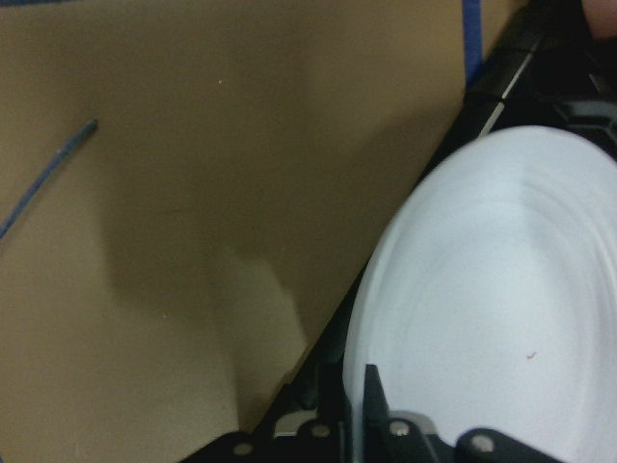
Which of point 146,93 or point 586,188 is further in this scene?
point 586,188

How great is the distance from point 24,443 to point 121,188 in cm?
11.2

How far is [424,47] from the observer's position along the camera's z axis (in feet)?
0.67

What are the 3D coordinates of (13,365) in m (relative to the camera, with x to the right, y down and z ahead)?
(-0.117, 0.052, 0.175)

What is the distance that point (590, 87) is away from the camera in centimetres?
22.0

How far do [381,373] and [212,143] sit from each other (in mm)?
116

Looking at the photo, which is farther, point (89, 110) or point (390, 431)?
point (89, 110)

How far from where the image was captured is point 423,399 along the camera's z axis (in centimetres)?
19.1

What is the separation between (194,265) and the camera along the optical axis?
0.620 ft

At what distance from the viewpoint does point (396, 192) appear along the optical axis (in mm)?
211

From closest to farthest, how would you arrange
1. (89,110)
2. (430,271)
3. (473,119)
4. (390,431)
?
(390,431)
(89,110)
(430,271)
(473,119)

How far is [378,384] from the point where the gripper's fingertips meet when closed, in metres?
0.02

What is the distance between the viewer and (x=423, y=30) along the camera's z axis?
0.664ft

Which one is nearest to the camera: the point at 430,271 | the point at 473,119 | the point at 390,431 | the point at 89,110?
the point at 390,431

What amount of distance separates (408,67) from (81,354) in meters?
0.19

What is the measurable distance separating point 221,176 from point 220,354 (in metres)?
0.08

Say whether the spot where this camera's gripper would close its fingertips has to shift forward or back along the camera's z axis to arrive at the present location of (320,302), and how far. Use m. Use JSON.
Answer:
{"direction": "forward", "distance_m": 0.049}

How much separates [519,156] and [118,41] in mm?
166

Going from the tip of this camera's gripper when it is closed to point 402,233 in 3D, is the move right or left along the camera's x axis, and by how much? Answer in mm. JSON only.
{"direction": "right", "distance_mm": 23}

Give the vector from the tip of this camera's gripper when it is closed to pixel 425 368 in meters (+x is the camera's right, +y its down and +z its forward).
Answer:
(0.036, 0.000, 0.031)

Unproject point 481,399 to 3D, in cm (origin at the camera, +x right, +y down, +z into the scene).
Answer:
(7.7, 7.5, 20.2)

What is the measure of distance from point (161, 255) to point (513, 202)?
15.3 cm

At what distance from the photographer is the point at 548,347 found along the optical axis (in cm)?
21.5

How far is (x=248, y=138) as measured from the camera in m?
0.19

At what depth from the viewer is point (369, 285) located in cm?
16.1

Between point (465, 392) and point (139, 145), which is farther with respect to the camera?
point (465, 392)

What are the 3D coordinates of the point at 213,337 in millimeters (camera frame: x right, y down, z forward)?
(-43, 46, 197)
